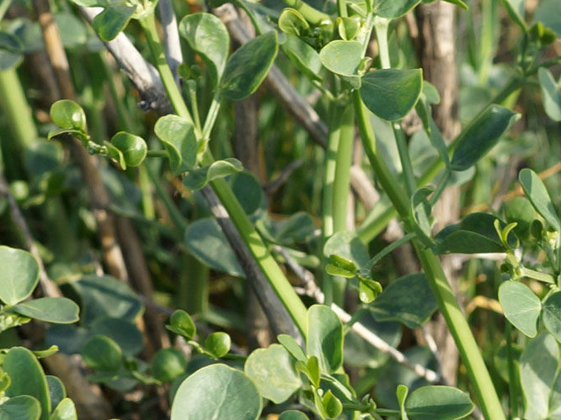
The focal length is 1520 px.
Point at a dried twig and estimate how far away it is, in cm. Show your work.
Pixel: (356, 326)
Edge pixels: (280, 253), (440, 380)
Apparent size = sqrt((440 - 280)^2 + (380 - 253)^2) = 204 px
Actual size: about 6.7 cm
Distance from the camera = focal length * actual size / apparent size = 1520 * 6.7 / 204 = 49.9 cm
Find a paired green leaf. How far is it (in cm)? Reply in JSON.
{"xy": [215, 408], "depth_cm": 37.0}
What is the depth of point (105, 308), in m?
0.554
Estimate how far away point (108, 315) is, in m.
0.549
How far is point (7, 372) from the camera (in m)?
0.387
